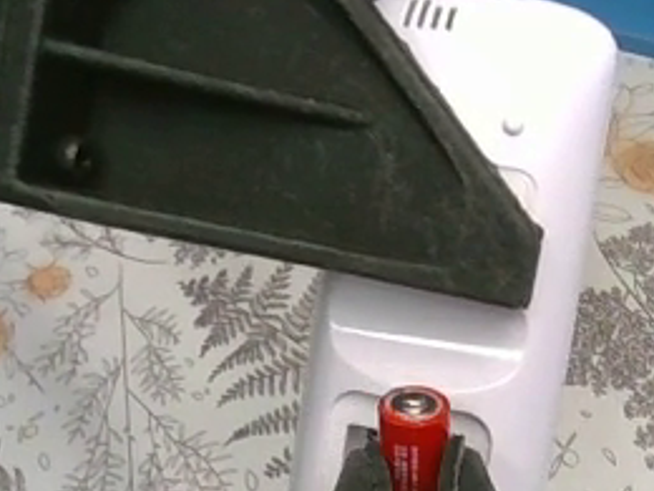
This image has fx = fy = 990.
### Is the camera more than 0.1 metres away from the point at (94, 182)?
Yes.

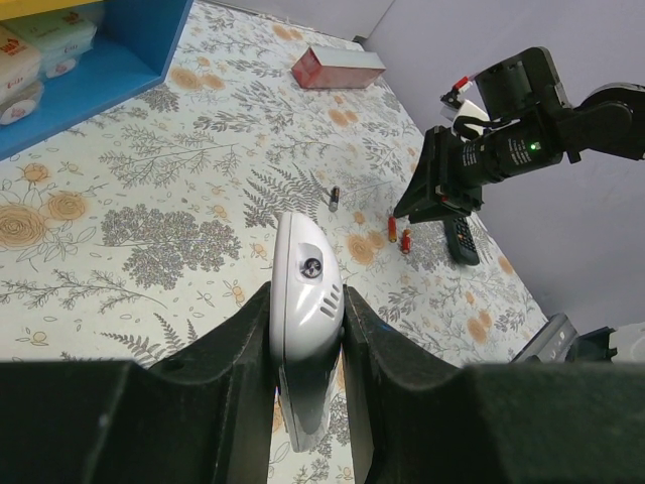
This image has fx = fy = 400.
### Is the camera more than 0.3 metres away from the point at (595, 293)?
Yes.

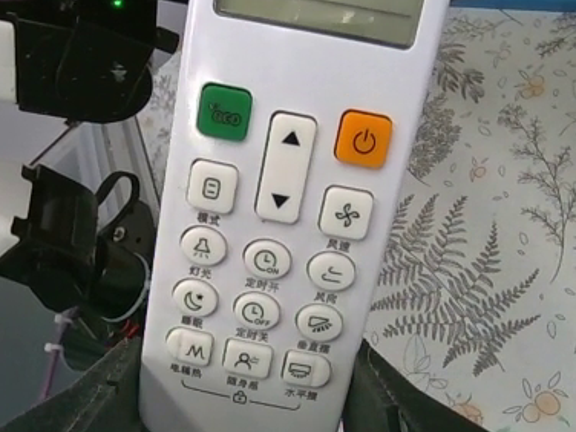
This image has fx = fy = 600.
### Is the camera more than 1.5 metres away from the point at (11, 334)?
No.

